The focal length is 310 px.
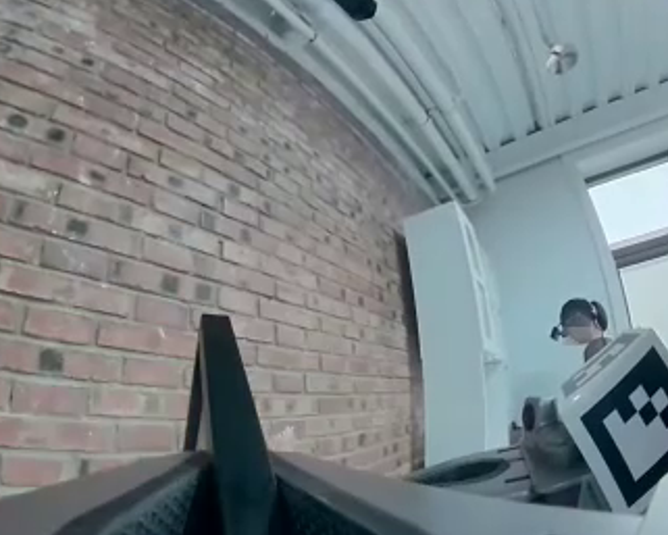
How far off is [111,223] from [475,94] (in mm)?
2500

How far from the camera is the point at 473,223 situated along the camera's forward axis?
8.960 ft

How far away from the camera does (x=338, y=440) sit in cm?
90.5

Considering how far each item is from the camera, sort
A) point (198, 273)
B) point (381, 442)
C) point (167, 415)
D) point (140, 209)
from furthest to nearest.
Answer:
point (381, 442) > point (198, 273) > point (140, 209) > point (167, 415)

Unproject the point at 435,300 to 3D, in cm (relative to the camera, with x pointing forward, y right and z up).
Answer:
(145.7, 46.0, -14.3)

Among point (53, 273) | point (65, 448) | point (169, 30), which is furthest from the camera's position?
point (169, 30)

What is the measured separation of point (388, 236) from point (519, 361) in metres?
1.49

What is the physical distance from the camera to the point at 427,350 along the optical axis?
55.24 inches

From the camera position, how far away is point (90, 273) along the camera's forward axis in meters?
0.44

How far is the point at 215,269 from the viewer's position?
0.69m

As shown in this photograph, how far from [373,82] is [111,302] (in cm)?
172.8

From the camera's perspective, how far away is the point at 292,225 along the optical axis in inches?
39.04

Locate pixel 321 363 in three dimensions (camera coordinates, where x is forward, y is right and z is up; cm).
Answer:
(92.5, -3.0, -28.4)

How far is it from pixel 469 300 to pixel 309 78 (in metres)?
1.27

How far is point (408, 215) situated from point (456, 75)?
3.357 ft

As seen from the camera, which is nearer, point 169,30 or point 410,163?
point 169,30

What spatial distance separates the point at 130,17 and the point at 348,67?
105.8cm

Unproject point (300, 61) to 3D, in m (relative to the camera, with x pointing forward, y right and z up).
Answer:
(1.481, -0.115, 1.043)

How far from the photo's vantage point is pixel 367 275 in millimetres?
1323

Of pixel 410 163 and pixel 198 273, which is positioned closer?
pixel 198 273

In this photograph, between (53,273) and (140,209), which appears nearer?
(53,273)

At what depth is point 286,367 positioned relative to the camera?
79.7 centimetres

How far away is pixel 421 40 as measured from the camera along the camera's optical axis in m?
1.76
